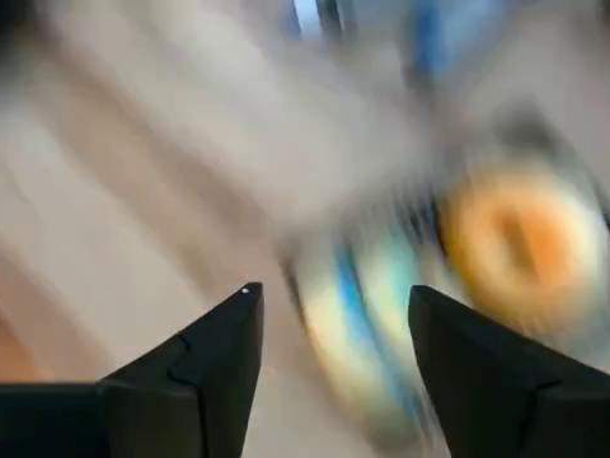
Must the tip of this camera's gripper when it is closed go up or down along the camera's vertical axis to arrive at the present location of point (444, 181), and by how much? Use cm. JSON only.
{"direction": "up", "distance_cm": 4.9}

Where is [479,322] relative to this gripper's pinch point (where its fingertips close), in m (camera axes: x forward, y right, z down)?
(-0.028, 0.025, -0.001)

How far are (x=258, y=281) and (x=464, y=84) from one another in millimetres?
189

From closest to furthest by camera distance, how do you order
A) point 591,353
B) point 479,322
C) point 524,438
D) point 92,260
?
point 524,438 < point 479,322 < point 591,353 < point 92,260

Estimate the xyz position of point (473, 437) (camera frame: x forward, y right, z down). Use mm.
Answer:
(75, 31, 38)

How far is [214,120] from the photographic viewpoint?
0.315 m

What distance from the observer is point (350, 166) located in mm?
281

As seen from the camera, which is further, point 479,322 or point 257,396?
point 257,396

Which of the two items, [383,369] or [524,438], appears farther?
[383,369]

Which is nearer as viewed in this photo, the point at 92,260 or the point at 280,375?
the point at 280,375

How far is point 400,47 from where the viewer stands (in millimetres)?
282

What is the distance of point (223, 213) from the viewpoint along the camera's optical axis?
0.991ft

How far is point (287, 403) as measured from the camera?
270 mm

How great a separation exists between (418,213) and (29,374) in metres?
0.316

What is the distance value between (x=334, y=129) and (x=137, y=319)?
0.666ft

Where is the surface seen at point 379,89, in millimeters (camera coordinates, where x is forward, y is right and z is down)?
(282, 50, -95)

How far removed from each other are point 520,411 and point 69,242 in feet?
1.169

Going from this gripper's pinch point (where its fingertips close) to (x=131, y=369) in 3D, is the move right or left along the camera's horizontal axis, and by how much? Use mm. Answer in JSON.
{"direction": "left", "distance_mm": 36}

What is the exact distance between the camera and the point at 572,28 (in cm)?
25.5

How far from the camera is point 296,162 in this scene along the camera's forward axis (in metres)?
0.292

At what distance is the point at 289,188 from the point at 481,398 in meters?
0.230

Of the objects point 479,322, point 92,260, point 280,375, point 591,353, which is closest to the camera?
point 479,322

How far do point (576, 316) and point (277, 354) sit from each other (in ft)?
0.579

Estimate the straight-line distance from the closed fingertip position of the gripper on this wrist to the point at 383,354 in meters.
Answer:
0.157

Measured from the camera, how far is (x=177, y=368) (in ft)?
0.205

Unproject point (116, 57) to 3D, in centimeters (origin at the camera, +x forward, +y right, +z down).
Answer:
(34.8, -16.1, -14.6)

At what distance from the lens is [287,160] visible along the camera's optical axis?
29.4 centimetres
